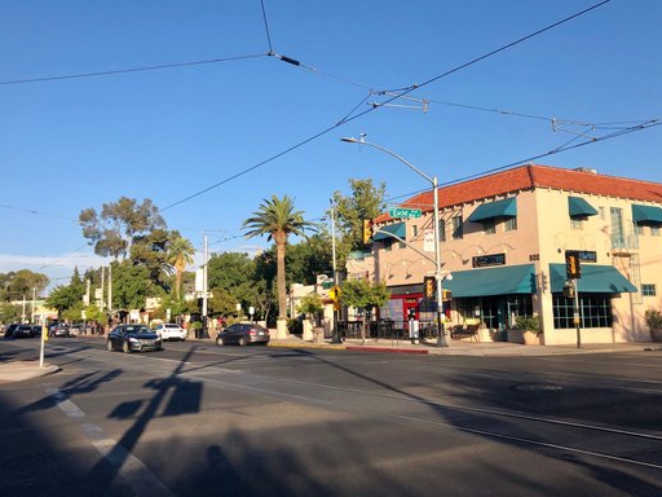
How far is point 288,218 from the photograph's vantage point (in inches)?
1959

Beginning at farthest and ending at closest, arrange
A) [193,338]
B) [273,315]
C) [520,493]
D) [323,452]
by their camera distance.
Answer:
[273,315] > [193,338] > [323,452] > [520,493]

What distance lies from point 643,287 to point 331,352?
20.0 m

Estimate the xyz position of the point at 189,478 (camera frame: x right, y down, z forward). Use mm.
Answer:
(-1582, 2566, 6747)

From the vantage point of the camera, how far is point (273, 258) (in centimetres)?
6530

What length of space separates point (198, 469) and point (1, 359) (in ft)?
85.1

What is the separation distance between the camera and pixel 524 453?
25.0 feet

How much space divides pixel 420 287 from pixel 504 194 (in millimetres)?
9174

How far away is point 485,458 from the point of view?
24.3 feet

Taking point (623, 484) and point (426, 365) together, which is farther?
point (426, 365)

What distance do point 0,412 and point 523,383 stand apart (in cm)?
1171

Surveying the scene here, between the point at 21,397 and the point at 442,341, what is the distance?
21437mm

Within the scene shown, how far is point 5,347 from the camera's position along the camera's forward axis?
1685 inches

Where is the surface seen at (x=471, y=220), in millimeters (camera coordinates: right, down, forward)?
(8236, -1628, 35144)

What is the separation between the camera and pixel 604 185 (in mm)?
36095

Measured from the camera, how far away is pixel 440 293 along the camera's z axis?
30985mm

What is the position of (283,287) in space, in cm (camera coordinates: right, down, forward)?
(-383, 321, 4895)

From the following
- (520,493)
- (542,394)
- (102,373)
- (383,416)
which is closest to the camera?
(520,493)

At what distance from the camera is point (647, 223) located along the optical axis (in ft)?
120

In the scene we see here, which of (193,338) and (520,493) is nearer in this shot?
(520,493)

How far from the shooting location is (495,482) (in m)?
6.36

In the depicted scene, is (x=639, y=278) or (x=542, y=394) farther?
(x=639, y=278)

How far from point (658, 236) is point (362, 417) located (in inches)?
1309
